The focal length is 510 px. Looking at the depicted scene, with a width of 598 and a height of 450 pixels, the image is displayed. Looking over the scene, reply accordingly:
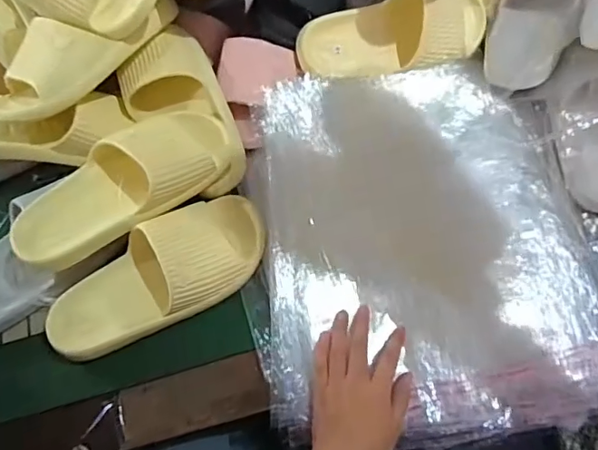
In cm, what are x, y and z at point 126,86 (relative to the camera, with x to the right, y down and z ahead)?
(-20.2, -16.2, 59.8)

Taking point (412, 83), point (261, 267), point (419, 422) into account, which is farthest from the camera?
point (412, 83)

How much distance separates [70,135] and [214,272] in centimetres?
21.7

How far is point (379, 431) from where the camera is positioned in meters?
0.47

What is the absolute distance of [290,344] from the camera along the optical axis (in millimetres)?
525

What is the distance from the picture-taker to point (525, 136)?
0.60m

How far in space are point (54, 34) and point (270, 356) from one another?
0.41 m

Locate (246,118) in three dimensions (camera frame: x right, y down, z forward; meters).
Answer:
(-0.062, -0.126, 0.605)

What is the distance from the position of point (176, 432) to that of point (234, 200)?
0.25 m

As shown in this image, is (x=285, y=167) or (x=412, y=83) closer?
(x=285, y=167)

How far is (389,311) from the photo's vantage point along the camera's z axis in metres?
0.54

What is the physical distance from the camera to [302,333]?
1.733 feet

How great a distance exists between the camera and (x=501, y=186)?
0.59 m

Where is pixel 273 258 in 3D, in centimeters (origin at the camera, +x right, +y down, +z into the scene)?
(-2.8, 3.5, 54.5)

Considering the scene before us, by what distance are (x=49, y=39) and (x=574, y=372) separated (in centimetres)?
64.7

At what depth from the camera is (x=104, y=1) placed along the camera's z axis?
56.7 centimetres

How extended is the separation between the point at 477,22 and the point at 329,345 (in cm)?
46.6

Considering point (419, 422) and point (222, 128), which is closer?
point (419, 422)

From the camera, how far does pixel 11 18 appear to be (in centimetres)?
61.8

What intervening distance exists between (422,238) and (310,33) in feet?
0.95

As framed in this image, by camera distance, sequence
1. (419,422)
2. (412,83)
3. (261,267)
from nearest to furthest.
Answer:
(419,422) → (261,267) → (412,83)

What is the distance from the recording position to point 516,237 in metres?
0.57

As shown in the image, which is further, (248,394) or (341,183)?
(341,183)
